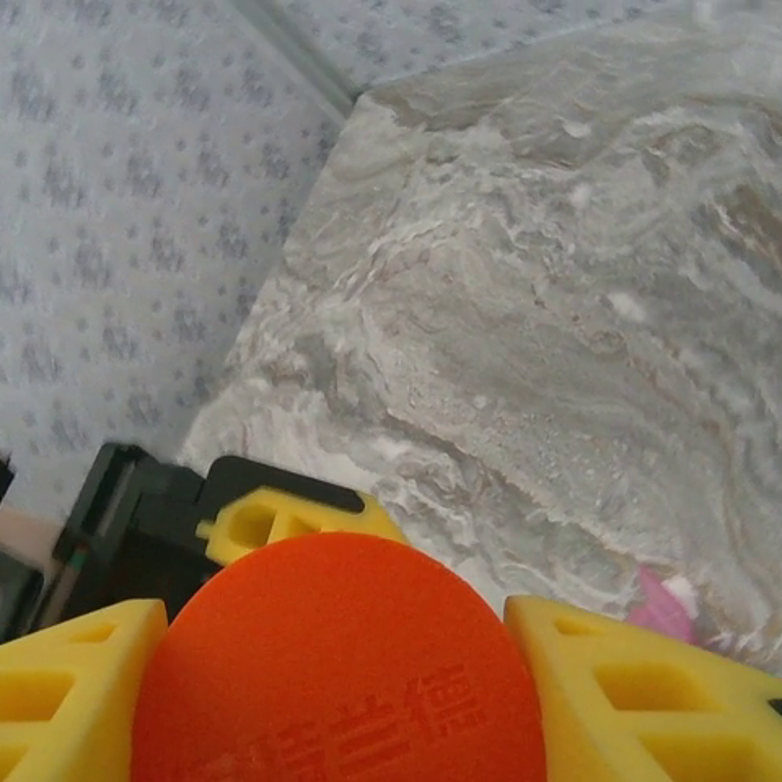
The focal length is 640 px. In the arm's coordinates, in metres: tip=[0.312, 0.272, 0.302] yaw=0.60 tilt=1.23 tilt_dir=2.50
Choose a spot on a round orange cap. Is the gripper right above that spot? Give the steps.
Round orange cap: pixel (349, 668)
Spot straight below the gripper: (333, 632)
Offset right in the picture: about 0.010 m
Offset up in the picture: about -0.008 m
Picture right, in the arm's axes = (cos(yaw), sin(yaw)) = (cos(0.60), sin(0.60)) = (0.825, 0.565)
Picture up, in the arm's axes = (-sin(yaw), cos(yaw)) = (-0.565, 0.825)
Move = offset right * picture right + offset up * picture up = 0.010 * (0.825, 0.565) + (-0.008) * (-0.565, 0.825) = (0.013, -0.001) m
New position = tip + move = (0.312, 0.272) + (0.013, -0.001) = (0.325, 0.271) m
Length of the move = sqrt(0.013^2 + (-0.001)^2) = 0.013 m
Lined up (within 0.02 m)? 0.013 < 0.02, so yes
